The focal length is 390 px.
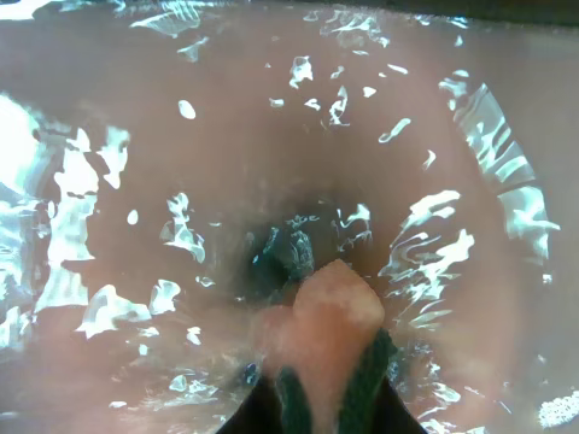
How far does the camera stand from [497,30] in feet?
0.254

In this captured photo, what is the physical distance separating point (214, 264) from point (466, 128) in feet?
0.209

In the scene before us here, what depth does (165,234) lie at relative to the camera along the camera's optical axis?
0.289ft

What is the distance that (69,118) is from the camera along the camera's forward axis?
3.18 inches

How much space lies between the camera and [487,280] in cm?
9.3

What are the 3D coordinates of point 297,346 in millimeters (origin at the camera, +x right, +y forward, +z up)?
(2, 78, -26)

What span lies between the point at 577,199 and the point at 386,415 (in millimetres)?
71

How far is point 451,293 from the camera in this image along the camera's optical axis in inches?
3.71

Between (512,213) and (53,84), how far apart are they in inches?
4.00

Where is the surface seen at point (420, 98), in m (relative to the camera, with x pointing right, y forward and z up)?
(0.028, 0.081, 0.025)

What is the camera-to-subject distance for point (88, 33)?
77 millimetres

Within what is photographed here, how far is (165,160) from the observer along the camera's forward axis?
84 mm

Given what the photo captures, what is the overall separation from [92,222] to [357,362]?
63 mm

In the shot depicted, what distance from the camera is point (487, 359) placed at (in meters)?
0.101

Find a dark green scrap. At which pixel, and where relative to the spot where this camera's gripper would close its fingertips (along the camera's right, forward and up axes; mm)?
(291, 256), offset (-7, -4, 25)

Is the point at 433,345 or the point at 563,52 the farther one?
the point at 433,345
